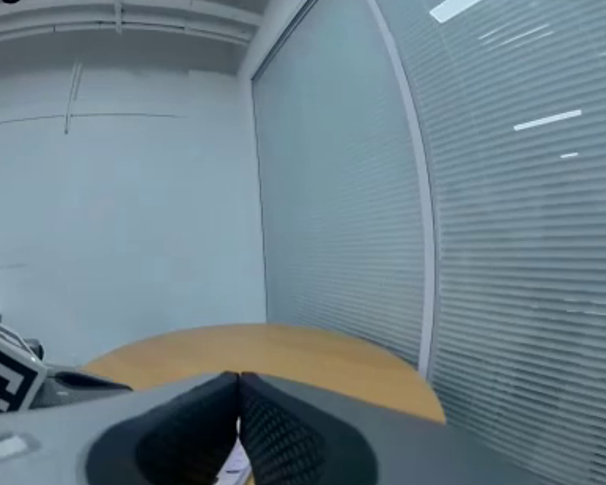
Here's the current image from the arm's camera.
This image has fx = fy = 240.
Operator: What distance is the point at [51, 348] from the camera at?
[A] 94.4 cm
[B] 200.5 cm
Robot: [A]
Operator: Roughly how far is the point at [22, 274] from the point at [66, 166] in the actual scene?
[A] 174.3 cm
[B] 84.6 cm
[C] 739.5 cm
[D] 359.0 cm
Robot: [B]
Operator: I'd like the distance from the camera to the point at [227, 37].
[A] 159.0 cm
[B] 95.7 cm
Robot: [A]
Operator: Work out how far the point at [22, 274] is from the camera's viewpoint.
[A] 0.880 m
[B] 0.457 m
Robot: [A]
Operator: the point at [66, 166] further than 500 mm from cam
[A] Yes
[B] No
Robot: [A]
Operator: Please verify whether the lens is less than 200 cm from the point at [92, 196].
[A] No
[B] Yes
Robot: [B]
